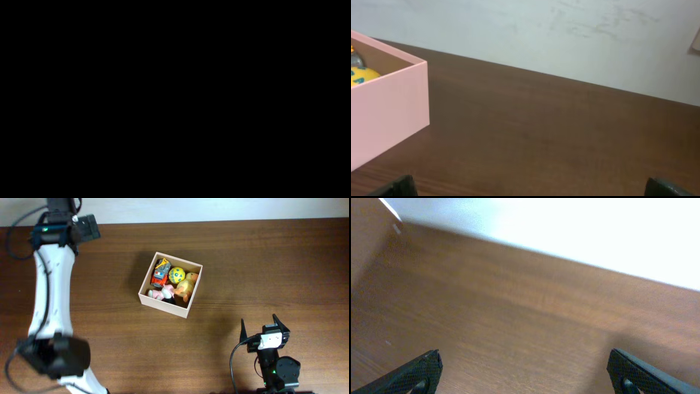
The off-center distance of the container near x=364, y=115 from the gripper centerline is 185 millimetres to the left.
Looking down the gripper's axis, the fingertips are behind the container near x=364, y=115 by 158 millimetres.
